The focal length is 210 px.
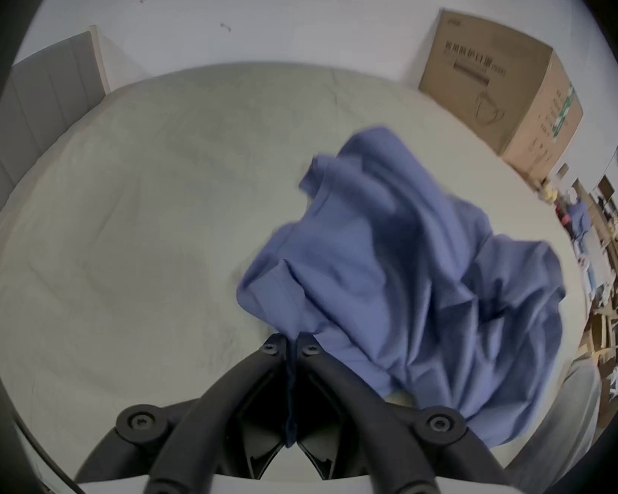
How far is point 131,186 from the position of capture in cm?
18.7

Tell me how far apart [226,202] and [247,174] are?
0.153ft

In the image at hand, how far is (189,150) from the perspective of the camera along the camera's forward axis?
0.768ft

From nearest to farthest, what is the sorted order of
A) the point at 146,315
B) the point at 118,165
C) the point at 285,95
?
the point at 146,315 < the point at 118,165 < the point at 285,95

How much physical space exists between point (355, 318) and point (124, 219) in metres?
0.237

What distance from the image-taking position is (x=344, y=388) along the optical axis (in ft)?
0.210

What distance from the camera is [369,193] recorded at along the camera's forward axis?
17.4cm

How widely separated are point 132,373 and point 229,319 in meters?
0.089

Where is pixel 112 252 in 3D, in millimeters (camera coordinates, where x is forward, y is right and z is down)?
(143, -184, 7)

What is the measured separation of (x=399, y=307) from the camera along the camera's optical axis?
151 millimetres

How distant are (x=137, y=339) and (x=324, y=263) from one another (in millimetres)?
157

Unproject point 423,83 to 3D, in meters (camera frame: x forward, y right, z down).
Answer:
(0.753, 0.592, -0.807)

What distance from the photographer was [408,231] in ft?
0.541

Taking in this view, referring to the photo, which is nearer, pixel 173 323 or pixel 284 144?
pixel 173 323

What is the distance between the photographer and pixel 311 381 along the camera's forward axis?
7.4 cm

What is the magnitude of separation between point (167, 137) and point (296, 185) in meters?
0.228

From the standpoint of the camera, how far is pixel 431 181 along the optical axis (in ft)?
0.530

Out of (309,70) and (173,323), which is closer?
(173,323)

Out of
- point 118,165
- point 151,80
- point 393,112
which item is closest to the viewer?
point 118,165

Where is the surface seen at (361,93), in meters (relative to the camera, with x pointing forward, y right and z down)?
(0.471, 0.152, -0.417)

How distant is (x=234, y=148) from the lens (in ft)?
0.800

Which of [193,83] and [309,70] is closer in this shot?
[193,83]

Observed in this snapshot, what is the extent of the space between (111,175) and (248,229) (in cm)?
22.9
